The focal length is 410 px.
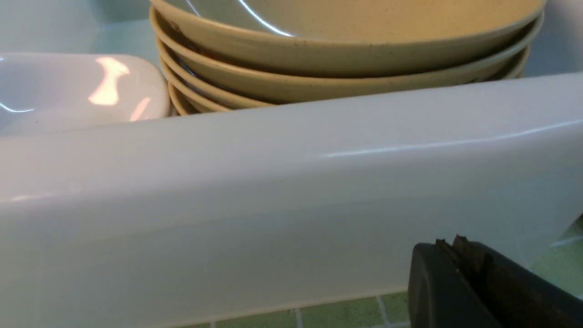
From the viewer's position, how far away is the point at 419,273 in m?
0.11

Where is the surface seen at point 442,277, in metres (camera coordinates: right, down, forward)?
(0.035, 0.025, 0.095)

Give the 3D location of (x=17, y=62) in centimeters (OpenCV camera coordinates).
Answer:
(-17.5, -6.8, 26.1)

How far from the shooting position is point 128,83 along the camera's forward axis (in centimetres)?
26.9

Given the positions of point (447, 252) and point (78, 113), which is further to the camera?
point (78, 113)

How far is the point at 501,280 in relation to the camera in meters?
0.09

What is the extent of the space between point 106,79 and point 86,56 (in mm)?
21

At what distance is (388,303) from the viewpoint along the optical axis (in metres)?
0.23

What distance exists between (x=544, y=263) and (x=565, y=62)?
4.68 inches

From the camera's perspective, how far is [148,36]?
1.757 feet

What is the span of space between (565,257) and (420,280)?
201 mm

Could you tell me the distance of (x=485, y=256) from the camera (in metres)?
0.10

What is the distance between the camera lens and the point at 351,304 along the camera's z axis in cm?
23.3

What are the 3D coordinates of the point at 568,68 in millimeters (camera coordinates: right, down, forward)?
(149, -55, 224)

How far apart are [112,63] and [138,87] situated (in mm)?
30

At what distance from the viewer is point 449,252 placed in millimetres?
106

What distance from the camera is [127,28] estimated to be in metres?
0.56

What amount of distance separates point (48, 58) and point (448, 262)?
27.5cm

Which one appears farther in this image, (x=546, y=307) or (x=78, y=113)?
(x=78, y=113)

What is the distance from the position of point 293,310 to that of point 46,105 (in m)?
0.20
